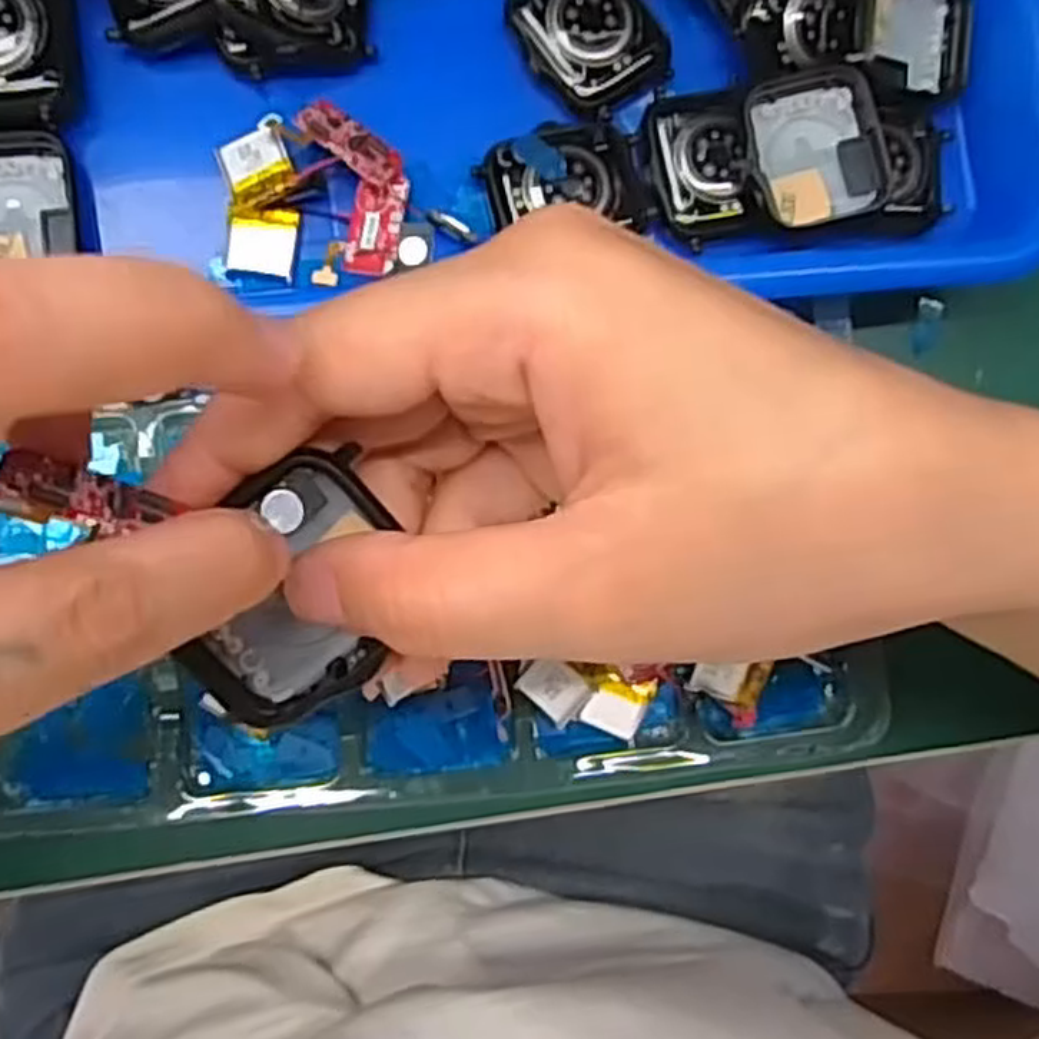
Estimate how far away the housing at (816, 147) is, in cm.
28.3
